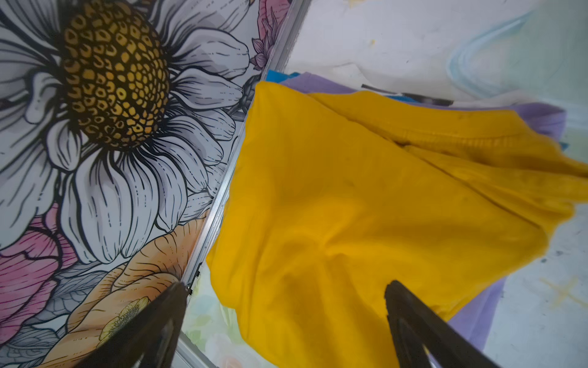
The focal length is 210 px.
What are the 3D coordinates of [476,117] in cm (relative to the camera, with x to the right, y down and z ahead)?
(13.7, -4.0, 14.8)

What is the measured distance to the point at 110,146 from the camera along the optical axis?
6.87 inches

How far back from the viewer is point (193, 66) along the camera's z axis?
0.21m

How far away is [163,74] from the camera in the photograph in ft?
0.62

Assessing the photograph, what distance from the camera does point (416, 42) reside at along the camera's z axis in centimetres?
21.0

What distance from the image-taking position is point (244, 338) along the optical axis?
0.580 ft

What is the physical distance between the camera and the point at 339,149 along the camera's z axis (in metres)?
0.17

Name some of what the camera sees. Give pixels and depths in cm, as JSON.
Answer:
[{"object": "blue tee", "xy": [276, 76], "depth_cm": 22.7}, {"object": "mustard-yellow tee", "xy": [334, 207], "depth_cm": 16.3}, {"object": "lavender tee", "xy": [318, 83], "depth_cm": 20.6}]

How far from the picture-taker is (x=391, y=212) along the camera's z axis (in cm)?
15.4

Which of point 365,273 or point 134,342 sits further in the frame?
point 365,273

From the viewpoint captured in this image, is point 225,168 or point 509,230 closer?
point 509,230

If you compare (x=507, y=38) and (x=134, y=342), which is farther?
(x=507, y=38)

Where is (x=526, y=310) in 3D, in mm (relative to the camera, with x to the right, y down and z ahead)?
(203, 105, 174)

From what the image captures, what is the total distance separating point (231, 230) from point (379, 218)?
12.0 centimetres

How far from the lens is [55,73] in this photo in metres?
0.13

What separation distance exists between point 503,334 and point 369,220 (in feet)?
0.52

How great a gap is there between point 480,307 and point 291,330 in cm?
14.1

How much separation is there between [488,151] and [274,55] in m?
0.28
